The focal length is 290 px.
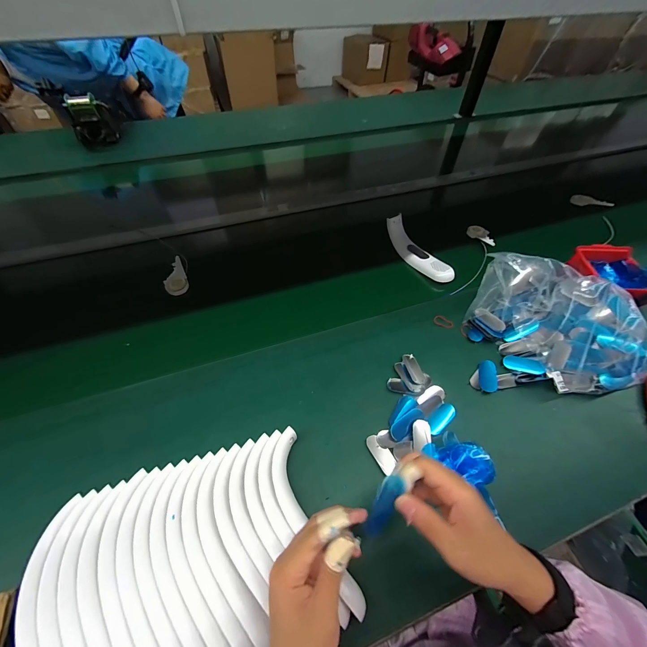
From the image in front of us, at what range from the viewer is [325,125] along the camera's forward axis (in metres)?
1.540

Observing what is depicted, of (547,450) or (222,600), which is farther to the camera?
(547,450)

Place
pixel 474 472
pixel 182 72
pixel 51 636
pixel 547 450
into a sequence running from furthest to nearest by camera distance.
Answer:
1. pixel 182 72
2. pixel 547 450
3. pixel 474 472
4. pixel 51 636

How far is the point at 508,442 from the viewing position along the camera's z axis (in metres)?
0.425

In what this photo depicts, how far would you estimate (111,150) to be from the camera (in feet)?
3.245

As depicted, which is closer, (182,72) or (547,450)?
(547,450)

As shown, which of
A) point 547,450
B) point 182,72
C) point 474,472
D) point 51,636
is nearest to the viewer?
point 51,636

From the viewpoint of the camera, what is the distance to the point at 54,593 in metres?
0.276

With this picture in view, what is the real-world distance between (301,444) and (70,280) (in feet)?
5.225

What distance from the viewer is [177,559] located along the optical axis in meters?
0.293

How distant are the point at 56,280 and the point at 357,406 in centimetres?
160.1

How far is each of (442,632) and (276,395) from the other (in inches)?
14.56

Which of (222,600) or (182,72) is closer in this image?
(222,600)

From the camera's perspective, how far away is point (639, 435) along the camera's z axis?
0.423 metres

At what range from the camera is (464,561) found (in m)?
0.235

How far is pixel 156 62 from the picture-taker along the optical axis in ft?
4.138

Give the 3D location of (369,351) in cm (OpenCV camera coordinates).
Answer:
(8.0, 4.9, 50.3)

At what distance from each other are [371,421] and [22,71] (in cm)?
174.4

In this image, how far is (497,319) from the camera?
52.1 centimetres

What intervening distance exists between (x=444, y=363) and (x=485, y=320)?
11.7 centimetres

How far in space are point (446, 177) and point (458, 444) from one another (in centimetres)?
87.2

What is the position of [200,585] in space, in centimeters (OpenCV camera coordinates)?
(-12.0, 25.4, 27.9)

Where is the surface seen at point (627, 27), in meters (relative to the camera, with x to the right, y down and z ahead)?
(1.707, -1.660, 1.611)
